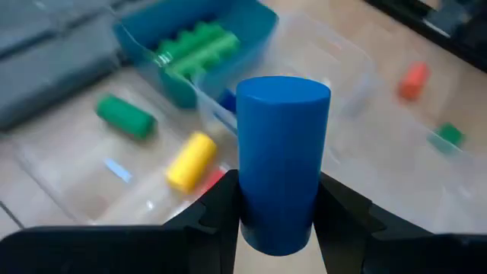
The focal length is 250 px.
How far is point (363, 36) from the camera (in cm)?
46.0
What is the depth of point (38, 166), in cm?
26.4
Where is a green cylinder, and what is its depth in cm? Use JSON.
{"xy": [125, 116], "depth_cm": 27.5}
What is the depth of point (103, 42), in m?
0.329
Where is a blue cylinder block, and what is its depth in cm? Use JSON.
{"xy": [283, 153], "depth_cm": 7.4}
